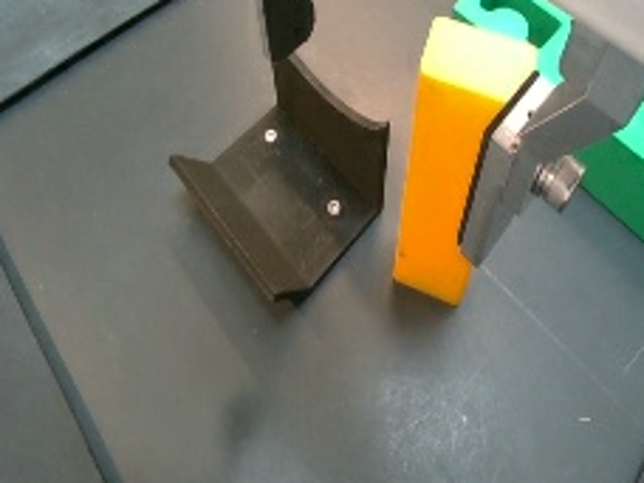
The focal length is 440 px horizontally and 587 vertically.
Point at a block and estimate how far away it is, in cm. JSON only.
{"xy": [467, 74], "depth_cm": 19.3}
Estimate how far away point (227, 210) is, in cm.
31.2
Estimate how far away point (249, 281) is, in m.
0.318
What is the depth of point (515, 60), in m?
0.197
